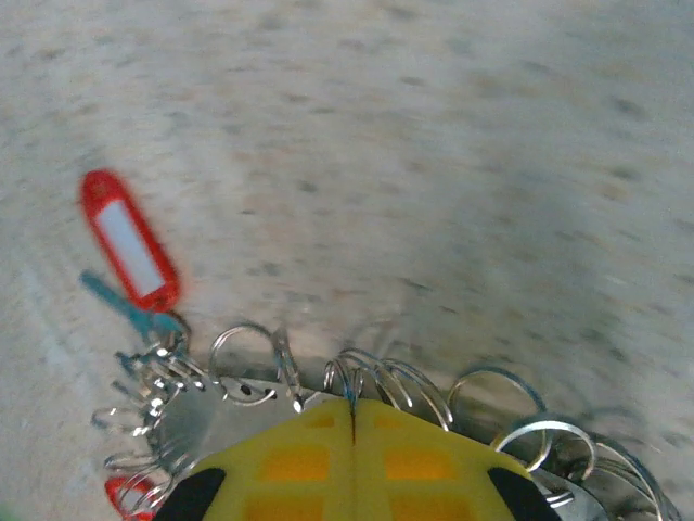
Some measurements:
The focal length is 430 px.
The point at (95, 126) lies at roughly 12.5 cm from the camera.
The camera's distance to the point at (303, 427) comes out to 7.7 cm.
The depth of the point at (264, 33) is 9.1 cm.
Of the point at (72, 42) and the point at (117, 421), the one nearer the lens is the point at (72, 42).
The point at (375, 65) is at a depth of 8.3 cm.
